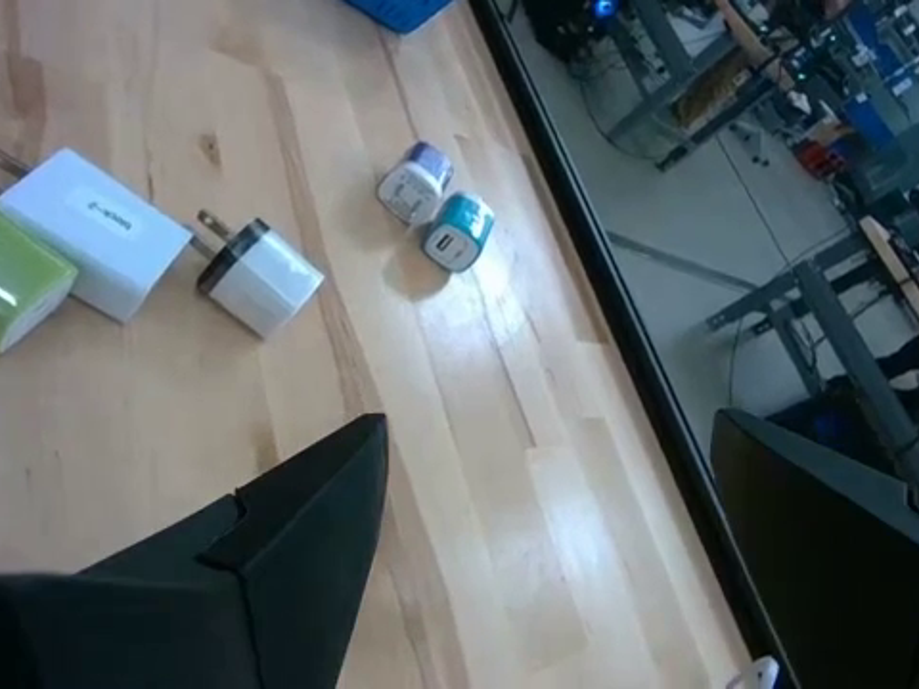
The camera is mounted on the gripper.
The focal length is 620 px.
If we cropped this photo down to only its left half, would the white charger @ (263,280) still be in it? yes
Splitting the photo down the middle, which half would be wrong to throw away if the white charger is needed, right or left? left
